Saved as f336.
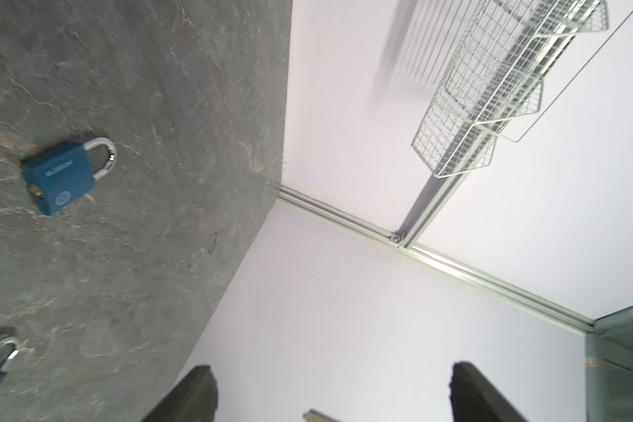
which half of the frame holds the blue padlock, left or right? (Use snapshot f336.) left
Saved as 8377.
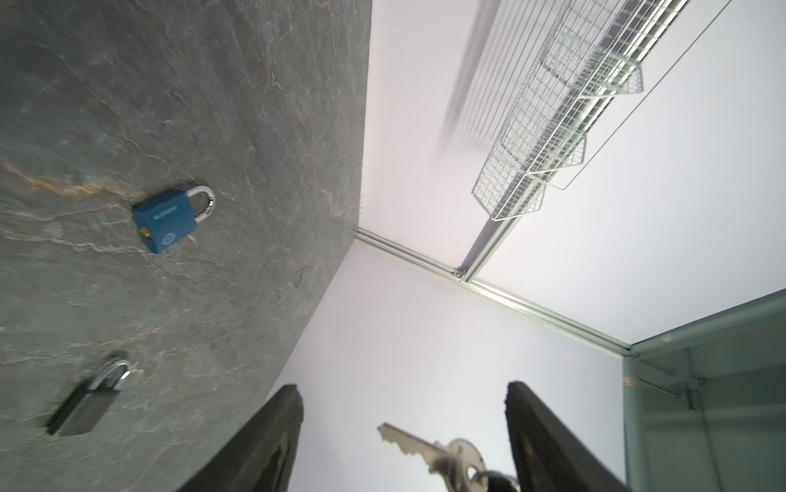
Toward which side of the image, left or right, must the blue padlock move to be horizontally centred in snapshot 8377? right
